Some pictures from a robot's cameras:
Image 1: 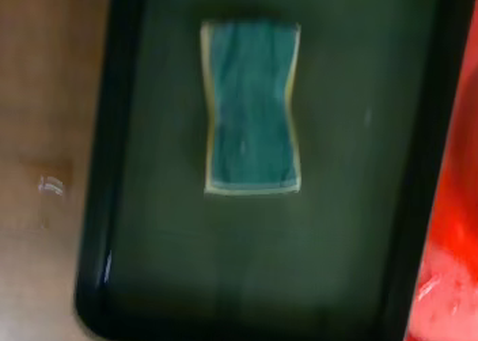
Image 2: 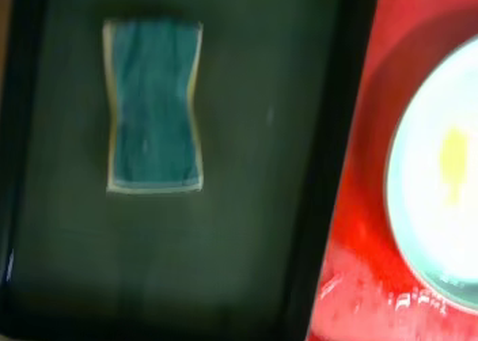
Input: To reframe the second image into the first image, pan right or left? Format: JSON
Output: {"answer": "left"}
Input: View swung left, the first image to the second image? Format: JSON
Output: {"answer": "no"}
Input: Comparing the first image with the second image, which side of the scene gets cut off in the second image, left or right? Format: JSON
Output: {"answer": "left"}
